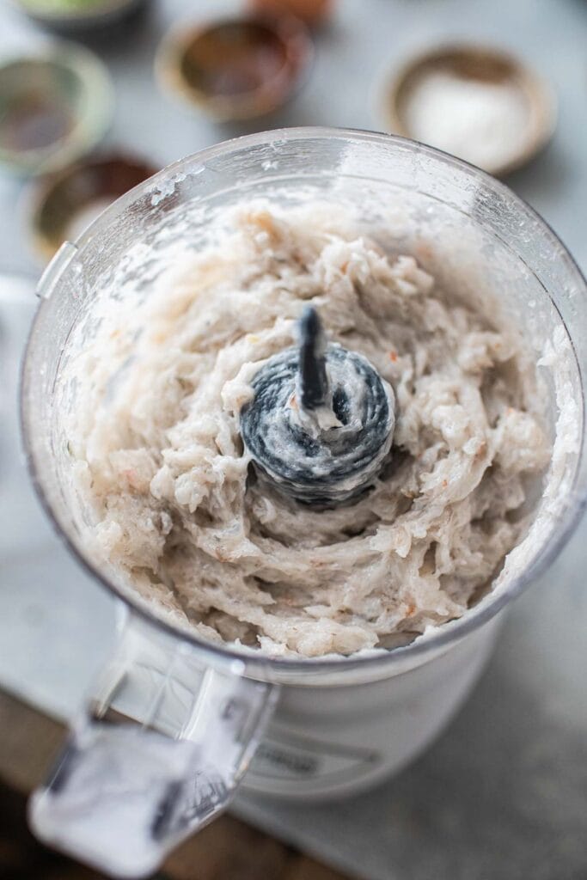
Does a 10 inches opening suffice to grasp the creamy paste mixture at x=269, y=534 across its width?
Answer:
yes
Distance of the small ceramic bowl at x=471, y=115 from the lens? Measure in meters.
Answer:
The depth is 0.708 meters.
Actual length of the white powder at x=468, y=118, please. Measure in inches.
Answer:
around 2.4 inches
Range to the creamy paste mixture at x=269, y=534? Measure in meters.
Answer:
About 0.479 meters.
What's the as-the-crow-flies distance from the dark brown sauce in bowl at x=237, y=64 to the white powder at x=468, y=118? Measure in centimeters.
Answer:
Close to 12.2 centimeters.
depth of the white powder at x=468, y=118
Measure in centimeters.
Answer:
Maybe 70.8 centimeters.
